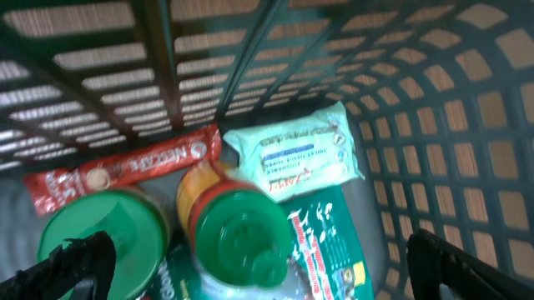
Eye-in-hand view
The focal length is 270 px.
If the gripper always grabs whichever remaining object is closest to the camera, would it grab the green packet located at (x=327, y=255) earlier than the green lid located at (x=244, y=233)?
No
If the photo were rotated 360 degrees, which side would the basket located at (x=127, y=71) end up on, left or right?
Left
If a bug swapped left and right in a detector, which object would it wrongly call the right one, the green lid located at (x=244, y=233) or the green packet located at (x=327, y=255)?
The green lid
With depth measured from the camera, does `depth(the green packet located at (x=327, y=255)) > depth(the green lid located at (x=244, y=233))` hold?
Yes
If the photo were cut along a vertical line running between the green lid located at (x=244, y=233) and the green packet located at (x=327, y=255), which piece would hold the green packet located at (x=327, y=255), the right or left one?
Right
